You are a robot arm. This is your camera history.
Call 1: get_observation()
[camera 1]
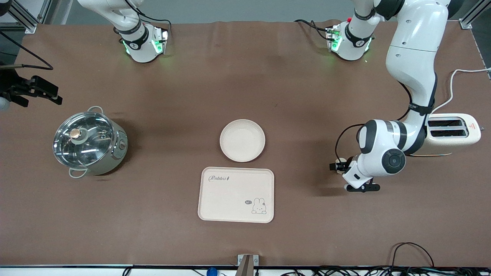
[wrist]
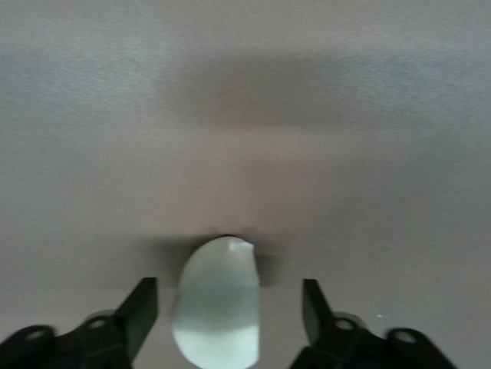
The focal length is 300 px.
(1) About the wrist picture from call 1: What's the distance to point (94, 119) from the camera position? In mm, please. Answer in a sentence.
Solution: It's about 141mm away.
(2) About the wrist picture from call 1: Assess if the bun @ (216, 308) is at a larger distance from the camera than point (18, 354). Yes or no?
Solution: yes
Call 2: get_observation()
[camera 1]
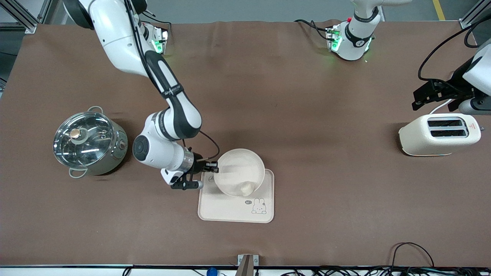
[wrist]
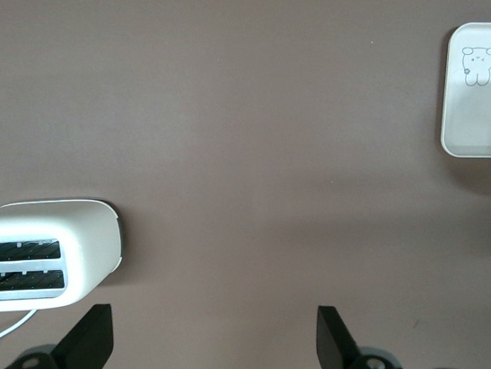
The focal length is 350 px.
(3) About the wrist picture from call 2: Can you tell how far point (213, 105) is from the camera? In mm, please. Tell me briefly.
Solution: Depth: 596mm.
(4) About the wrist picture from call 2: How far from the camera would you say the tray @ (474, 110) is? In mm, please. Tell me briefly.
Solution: 610mm from the camera.
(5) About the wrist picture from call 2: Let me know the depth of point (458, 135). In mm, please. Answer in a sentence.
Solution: That's 613mm.
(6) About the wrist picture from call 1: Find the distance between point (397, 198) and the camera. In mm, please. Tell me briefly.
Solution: 162mm from the camera.
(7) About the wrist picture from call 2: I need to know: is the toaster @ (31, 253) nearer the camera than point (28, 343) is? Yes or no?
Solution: yes
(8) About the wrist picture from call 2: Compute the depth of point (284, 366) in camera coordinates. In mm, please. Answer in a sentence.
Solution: The camera is 648mm from point (284, 366).
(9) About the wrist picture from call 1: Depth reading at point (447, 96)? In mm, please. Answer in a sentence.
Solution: It's 145mm away.
